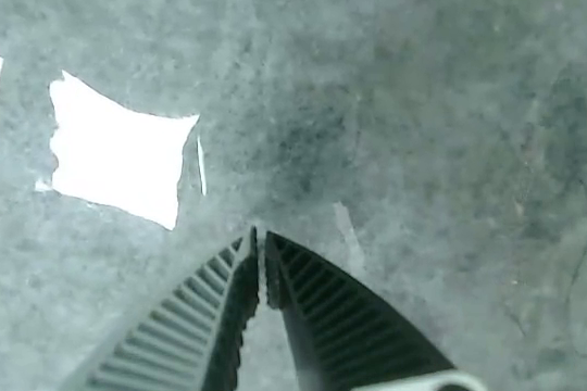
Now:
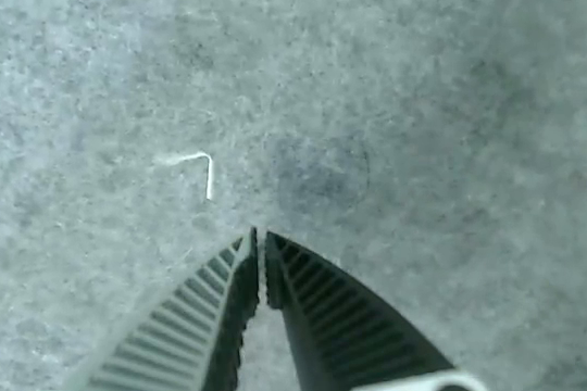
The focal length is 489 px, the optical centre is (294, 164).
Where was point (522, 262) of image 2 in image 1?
[369, 169]
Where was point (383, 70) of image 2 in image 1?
[116, 21]
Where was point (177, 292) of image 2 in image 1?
on the gripper
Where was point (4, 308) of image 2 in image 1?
out of view
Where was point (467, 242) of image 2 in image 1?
[301, 169]
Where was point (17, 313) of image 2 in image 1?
out of view
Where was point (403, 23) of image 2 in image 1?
out of view
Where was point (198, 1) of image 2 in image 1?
out of view
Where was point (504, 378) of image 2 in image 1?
[412, 294]
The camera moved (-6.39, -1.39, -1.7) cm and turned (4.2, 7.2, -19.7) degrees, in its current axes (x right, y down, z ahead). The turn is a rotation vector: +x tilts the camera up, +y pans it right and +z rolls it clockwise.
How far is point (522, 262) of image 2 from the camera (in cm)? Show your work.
Match in image 1: (369, 169)
Lens distortion: small
Corrected for the turn = (369, 169) rotated by (-4.2, -7.2, 19.7) degrees = (296, 219)
Shift in x = 296 - 522 = -226 px
Pixels from centre = 296 - 294 = 2 px
Depth = (focal length · move right - pixels from centre · move ahead) / shift = (489 · (-6.39) - 2 · (-1.7)) / (-226) = (-3124.71 - (-3.4)) / (-226) = -3121.31 / (-226) = 13.8 cm
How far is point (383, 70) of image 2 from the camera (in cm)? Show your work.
Match in image 1: (116, 21)
Lens distortion: small
Corrected for the turn = (116, 21) rotated by (-4.2, -7.2, 19.7) degrees = (105, -10)
Shift in x = 105 - 383 = -278 px
Pixels from centre = 105 - 294 = -189 px
Depth = (focal length · move right - pixels from centre · move ahead) / shift = (489 · (-6.39) - (-189) · (-1.7)) / (-278) = (-3124.71 - 321.3) / (-278) = -3446.01 / (-278) = 12.4 cm
